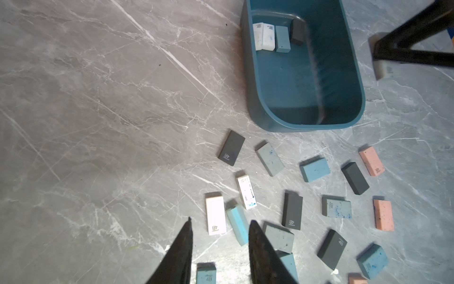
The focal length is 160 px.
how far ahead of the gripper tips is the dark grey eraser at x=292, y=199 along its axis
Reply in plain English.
Something like 11.1 cm.
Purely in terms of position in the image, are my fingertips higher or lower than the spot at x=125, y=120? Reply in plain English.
In the image, the fingertips appear lower than the spot at x=125, y=120.
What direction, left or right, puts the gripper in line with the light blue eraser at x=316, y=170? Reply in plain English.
Right.
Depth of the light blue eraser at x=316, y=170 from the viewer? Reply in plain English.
The depth is 25.3 cm.
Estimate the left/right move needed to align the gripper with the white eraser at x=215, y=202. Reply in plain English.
Best guess: 0.9 cm to the left.
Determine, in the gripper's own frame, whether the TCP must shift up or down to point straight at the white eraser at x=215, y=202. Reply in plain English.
In the gripper frame, the vertical direction toward the white eraser at x=215, y=202 is down.
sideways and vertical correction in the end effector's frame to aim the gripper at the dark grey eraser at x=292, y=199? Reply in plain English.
You'd move 10.5 cm to the right and 9.4 cm down.
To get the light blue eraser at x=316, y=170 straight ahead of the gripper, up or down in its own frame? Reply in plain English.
Shift down.
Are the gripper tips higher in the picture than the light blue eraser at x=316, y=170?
No.
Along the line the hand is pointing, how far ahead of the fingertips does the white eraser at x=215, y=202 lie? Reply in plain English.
The white eraser at x=215, y=202: 9.5 cm.
